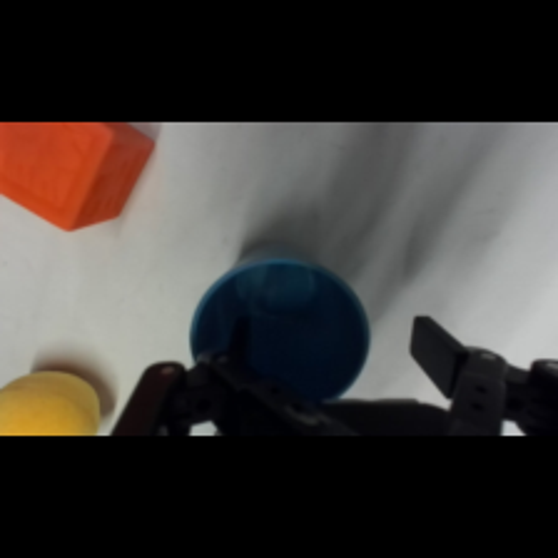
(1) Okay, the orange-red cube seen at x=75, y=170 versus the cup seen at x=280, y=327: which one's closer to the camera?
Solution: the orange-red cube
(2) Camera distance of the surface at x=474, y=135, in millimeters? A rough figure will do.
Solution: 181 millimetres
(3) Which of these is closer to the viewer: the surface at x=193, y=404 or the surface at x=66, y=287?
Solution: the surface at x=193, y=404
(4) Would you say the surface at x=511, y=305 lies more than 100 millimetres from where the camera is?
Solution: yes
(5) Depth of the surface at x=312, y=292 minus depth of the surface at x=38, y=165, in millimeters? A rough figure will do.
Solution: 67 millimetres
